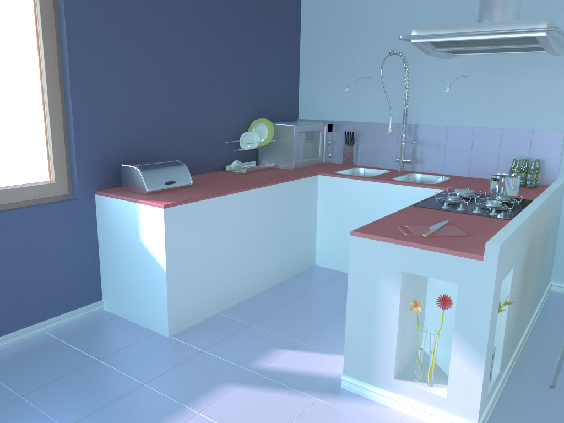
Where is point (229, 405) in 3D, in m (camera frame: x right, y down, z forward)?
(-0.23, 0.84, 2.12)

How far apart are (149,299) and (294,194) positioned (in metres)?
1.30

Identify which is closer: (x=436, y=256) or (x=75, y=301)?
(x=436, y=256)

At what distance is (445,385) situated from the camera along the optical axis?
6.81 ft

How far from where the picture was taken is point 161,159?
3.25 meters

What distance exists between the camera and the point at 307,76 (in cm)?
436

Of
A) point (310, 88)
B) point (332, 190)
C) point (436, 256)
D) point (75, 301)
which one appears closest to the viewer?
point (436, 256)

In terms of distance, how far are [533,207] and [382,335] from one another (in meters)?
1.03

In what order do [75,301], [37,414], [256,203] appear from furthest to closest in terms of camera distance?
1. [256,203]
2. [75,301]
3. [37,414]

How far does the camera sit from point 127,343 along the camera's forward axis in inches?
104

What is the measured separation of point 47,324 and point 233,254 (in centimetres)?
112

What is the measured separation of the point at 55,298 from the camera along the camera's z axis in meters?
2.77

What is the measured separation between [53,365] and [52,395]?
266mm

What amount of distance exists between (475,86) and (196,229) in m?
2.29

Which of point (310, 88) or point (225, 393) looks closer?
point (225, 393)

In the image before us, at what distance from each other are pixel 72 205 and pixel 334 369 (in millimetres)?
1700

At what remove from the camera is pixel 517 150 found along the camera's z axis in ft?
11.3

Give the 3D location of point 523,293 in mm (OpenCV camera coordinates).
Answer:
(1208, 412, 2443)

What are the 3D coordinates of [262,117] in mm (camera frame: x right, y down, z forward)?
(-163, -780, 4059)

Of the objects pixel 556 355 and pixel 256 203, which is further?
pixel 256 203

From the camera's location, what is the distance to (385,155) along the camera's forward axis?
404cm

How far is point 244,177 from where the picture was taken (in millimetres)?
3463

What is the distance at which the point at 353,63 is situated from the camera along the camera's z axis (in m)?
4.08
